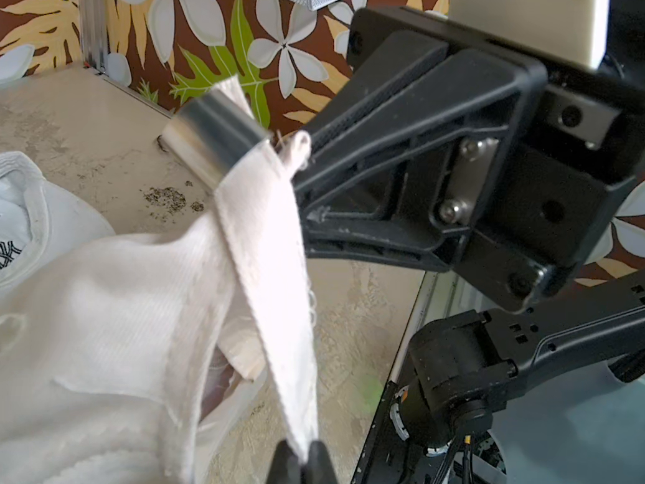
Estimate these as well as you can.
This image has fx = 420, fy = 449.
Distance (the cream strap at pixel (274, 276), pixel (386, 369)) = 459 millimetres
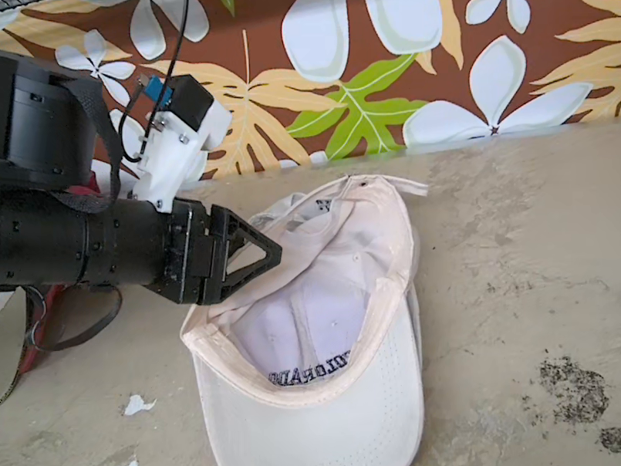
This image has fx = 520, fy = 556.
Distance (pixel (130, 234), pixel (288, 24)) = 374 millimetres
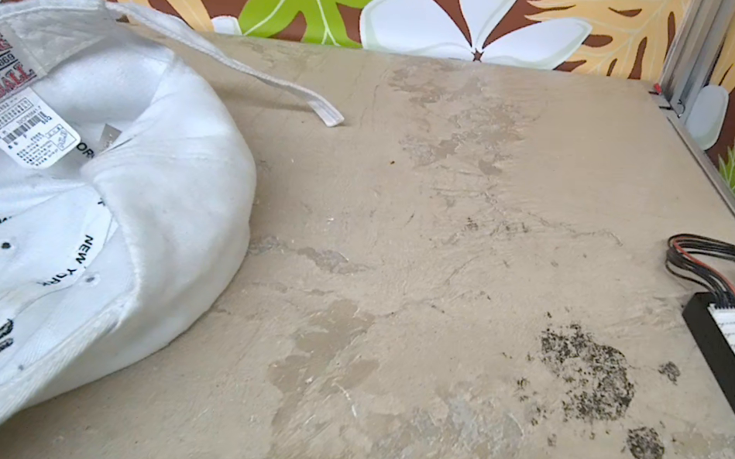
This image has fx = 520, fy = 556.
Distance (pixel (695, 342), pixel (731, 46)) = 361 millimetres
